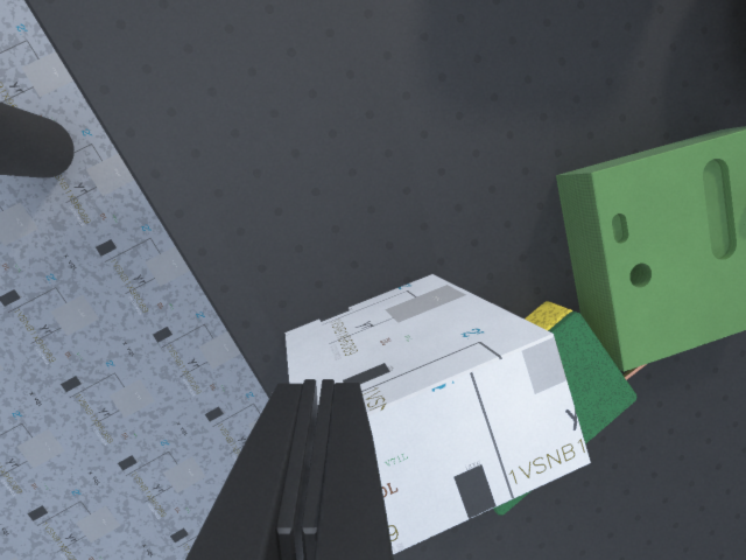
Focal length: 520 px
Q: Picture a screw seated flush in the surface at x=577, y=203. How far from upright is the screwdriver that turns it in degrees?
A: 90
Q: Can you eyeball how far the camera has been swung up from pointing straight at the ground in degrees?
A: 14
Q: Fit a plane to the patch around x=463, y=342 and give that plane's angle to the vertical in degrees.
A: 0
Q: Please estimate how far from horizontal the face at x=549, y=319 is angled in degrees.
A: 89
